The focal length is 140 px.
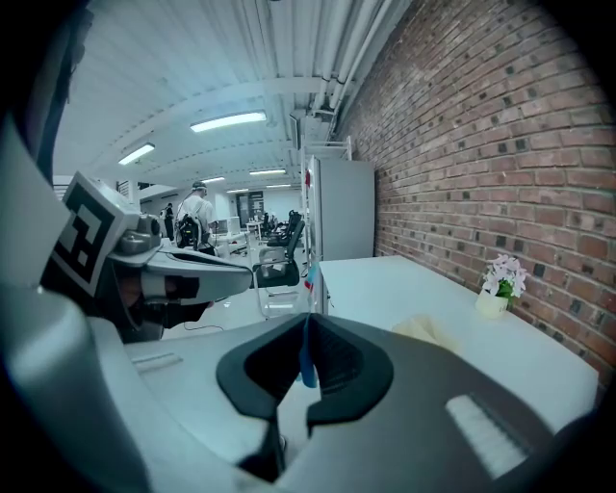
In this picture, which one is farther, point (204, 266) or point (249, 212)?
point (249, 212)

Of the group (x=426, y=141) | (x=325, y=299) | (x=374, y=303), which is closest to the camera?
(x=374, y=303)

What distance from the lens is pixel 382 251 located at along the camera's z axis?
1.19 meters

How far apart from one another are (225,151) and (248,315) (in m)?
3.79

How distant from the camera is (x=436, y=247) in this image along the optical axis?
2.068ft

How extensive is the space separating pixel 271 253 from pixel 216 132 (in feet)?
9.42

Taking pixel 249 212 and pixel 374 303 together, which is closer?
pixel 374 303

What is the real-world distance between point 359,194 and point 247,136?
294.0cm

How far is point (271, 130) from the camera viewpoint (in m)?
2.48

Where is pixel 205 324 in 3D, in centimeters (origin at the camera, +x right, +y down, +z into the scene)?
(-109.8, 86.4, 121.4)

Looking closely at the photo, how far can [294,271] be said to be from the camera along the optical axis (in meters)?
1.37

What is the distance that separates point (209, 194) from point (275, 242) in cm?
318.5

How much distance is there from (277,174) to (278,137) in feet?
3.93

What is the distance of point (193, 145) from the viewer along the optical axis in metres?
2.42

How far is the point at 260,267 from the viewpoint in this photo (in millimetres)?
1310

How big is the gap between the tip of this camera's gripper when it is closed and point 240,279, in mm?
74

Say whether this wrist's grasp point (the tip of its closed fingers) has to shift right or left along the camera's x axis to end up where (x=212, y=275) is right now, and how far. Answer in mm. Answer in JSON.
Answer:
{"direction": "left", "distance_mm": 81}

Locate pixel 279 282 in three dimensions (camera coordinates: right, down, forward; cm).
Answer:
(-28.1, 36.9, 130.4)

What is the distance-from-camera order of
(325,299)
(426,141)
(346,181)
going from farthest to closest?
(325,299), (346,181), (426,141)

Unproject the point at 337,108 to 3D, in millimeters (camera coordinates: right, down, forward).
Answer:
(357, -1758, 1480)

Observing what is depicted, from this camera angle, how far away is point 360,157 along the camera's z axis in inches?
57.31

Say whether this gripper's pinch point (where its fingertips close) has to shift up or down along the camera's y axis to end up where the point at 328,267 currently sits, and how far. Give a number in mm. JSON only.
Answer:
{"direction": "down", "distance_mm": 88}

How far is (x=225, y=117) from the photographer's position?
1.44 metres

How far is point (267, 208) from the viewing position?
157.45 inches

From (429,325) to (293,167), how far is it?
432.7cm

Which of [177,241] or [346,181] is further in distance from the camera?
[177,241]

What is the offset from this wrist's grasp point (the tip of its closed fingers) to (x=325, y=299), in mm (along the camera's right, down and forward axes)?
(155, 481, 1194)
